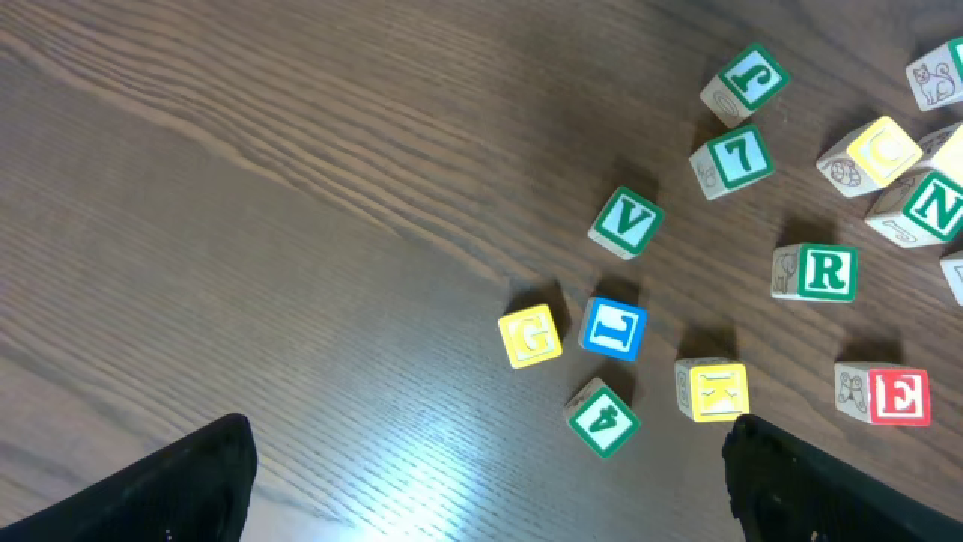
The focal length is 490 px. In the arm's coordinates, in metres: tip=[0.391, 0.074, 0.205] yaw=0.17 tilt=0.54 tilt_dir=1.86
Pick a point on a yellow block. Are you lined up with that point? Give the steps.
Yellow block: pixel (527, 325)
Spot straight below the gripper: (505, 356)
Offset right in the picture ≈ 0.013 m
Offset up in the picture ≈ 0.017 m
Picture right, in the arm's axes = (cos(yaw), sin(yaw)) = (cos(0.17), sin(0.17)) = (0.986, 0.169)
Picture up, in the arm's axes = (-sin(yaw), cos(yaw)) = (-0.169, 0.986)
Move = offset right · picture right + offset up · picture up = 0.013 · (0.986, 0.169) + 0.017 · (-0.169, 0.986) = (0.010, 0.019) m
Goal = tip + move = (0.391, 0.074) + (0.010, 0.019) = (0.401, 0.093) m
Length of the move = √(0.010² + 0.019²) = 0.021 m
Lined up (within 0.02 m)? 0.021 ≥ 0.02, so no
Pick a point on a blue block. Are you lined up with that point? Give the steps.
Blue block: pixel (613, 325)
Spot straight below the gripper: (505, 356)
Offset right in the picture ≈ 0.060 m
Offset up in the picture ≈ 0.017 m
Picture right, in the arm's axes = (cos(yaw), sin(yaw)) = (cos(0.17), sin(0.17)) = (0.986, 0.169)
Picture up, in the arm's axes = (-sin(yaw), cos(yaw)) = (-0.169, 0.986)
Move = offset right · picture right + offset up · picture up = 0.060 · (0.986, 0.169) + 0.017 · (-0.169, 0.986) = (0.056, 0.027) m
Goal = tip + move = (0.391, 0.074) + (0.056, 0.027) = (0.447, 0.101) m
Length of the move = √(0.056² + 0.027²) = 0.062 m
Lined up (within 0.02 m)? 0.062 ≥ 0.02, so no
